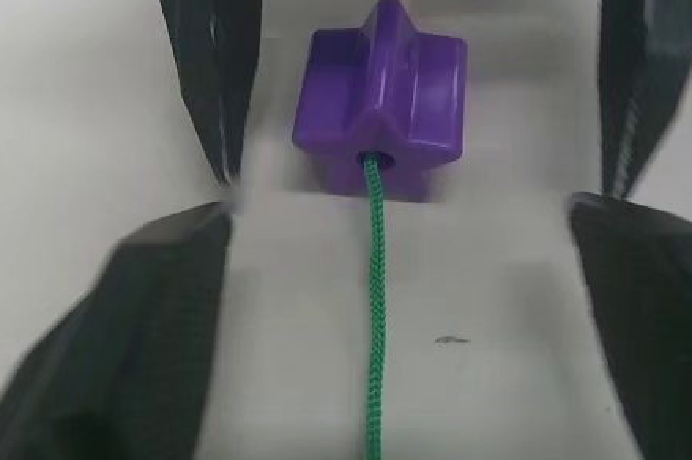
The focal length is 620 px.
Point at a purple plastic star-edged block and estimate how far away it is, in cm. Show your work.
Location: (382, 92)
Edges: (301, 91), (464, 102)
Size in pixels = √((464 − 301)² + (102 − 91)²) = 163 px
Real size ≈ 3.4 cm
Distance = focal length × real size ÷ size in pixels = 620 × 3.4 ÷ 163 = 12.9 cm
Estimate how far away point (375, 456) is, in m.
0.108
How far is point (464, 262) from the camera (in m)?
0.129
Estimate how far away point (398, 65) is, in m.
0.126
